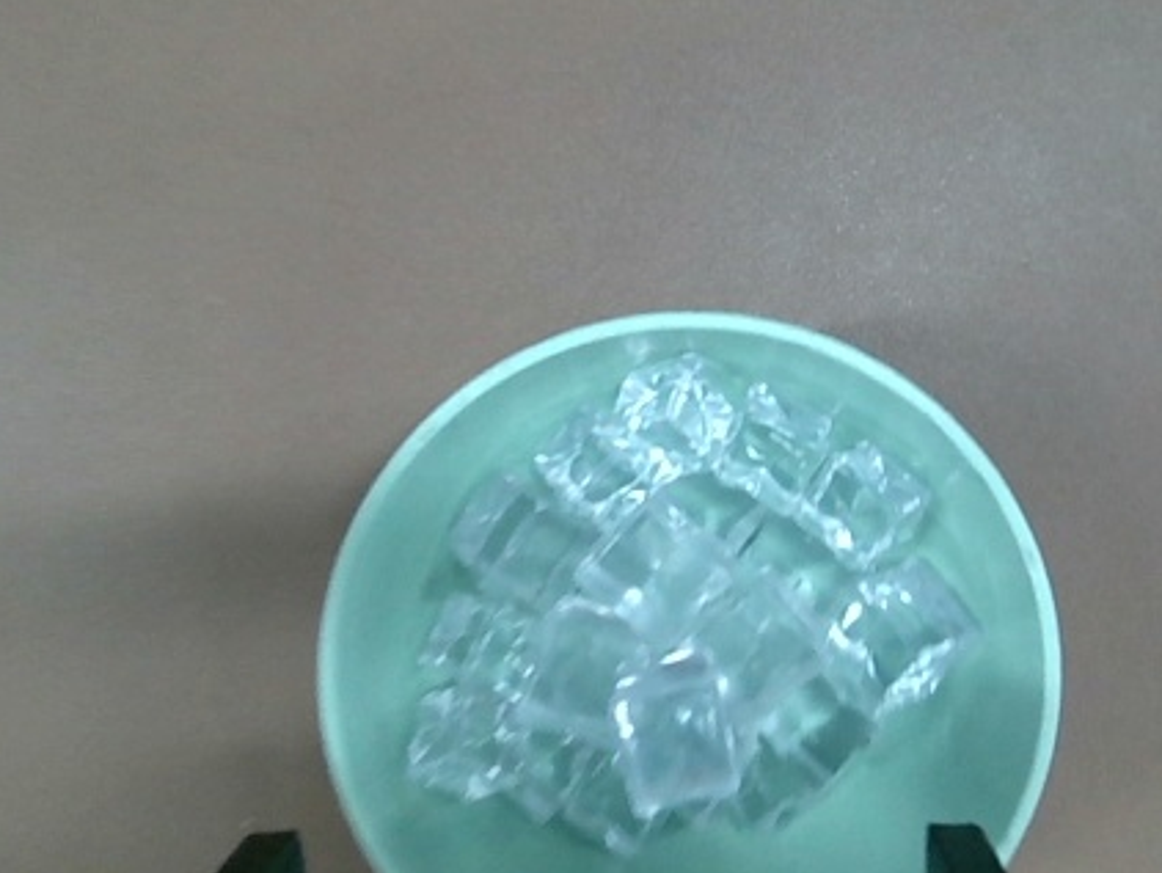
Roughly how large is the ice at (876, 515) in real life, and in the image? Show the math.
Actual span ≈ 2.2 cm
Opposite edges: (826, 465), (904, 543)
Span in pixels = √((904 - 826)² + (543 - 465)²) = 110 px
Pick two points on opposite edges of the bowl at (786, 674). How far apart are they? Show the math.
Actual span ≈ 13.2 cm
Opposite edges: (320, 674), (1058, 674)
Span in pixels = 1058 - 320 = 738 px
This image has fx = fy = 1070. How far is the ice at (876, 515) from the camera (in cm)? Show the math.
Depth = focal length × actual span / span in pixels = 1070 × 2.2 / 110 = 21.4 cm
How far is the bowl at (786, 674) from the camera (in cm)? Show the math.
Depth = focal length × actual span / span in pixels = 1070 × 13.2 / 738 = 19.1 cm
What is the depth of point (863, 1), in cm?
23.2
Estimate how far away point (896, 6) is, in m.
0.232
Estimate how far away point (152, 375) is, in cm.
24.1
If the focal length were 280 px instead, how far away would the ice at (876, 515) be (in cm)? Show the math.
Depth = focal length × actual span / span in pixels = 280 × 2.2 / 110 = 5.6 cm
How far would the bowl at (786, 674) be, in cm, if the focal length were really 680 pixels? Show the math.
Depth = focal length × actual span / span in pixels = 680 × 13.2 / 738 = 12.2 cm
